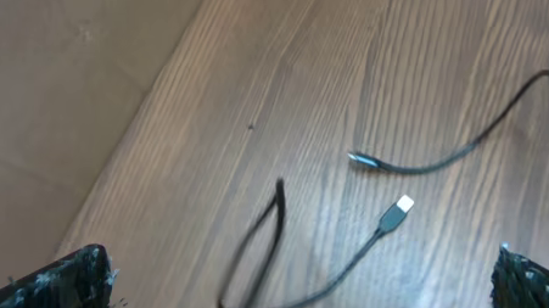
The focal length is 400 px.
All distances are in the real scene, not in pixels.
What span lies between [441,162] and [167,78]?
35.7 cm

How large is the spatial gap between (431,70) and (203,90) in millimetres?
278

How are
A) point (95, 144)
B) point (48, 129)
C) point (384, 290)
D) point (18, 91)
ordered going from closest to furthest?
point (384, 290) < point (18, 91) < point (48, 129) < point (95, 144)

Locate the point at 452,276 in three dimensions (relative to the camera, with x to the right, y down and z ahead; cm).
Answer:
(16.0, 11.0, 34.9)

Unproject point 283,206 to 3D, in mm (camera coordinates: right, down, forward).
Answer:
(10, 54, 418)

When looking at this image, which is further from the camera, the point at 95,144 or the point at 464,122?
the point at 95,144

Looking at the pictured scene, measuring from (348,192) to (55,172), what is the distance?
1.030ft

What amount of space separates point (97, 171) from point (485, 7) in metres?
0.504

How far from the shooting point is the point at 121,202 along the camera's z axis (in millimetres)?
475

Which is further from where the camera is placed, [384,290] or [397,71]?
[397,71]

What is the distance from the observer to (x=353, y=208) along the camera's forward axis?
39.7 centimetres

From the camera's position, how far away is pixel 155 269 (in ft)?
1.413

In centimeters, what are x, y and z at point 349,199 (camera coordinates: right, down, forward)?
(7.7, 4.5, 40.2)

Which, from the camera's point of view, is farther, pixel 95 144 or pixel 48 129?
pixel 95 144

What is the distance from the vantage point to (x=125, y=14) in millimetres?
466

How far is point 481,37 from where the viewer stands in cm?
43.0

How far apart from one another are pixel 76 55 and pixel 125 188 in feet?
0.515

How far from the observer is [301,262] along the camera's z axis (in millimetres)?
391

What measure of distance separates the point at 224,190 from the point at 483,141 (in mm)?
278

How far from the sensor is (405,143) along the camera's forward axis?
1.336 feet

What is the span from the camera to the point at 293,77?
1.567 ft

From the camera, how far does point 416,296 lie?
0.351m

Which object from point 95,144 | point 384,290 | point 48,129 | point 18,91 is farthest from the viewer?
point 95,144
